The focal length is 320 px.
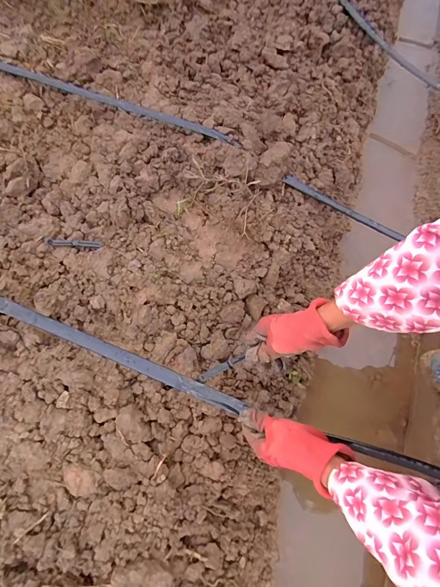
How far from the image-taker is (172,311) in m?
0.613

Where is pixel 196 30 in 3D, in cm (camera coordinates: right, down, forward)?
(-6.6, -75.3, 92.3)

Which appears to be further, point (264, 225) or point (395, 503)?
point (264, 225)

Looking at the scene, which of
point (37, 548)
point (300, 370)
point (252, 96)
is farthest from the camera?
point (252, 96)

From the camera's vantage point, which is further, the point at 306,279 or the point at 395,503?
the point at 306,279

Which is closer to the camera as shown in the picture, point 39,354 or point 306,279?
point 39,354

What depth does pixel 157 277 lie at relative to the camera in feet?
1.967

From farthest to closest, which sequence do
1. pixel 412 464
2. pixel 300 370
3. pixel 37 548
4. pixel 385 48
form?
pixel 385 48
pixel 300 370
pixel 37 548
pixel 412 464

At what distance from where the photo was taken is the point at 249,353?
0.491m

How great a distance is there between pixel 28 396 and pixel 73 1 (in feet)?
4.146

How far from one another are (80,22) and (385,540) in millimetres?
1477

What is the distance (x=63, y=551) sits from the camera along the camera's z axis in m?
0.466

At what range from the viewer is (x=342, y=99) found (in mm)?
868

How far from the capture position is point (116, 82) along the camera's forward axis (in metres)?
0.786

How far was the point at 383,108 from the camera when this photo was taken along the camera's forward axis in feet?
3.470

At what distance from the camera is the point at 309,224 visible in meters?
0.698

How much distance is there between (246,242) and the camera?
0.680 m

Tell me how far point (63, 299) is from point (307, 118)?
724mm

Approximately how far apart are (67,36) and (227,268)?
3.362ft

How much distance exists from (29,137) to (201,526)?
0.861 m

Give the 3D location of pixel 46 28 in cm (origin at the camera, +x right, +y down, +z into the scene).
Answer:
(-58.3, -89.2, 108.4)

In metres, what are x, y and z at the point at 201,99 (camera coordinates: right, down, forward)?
(-0.045, -0.477, 0.790)

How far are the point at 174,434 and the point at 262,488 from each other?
0.687 ft
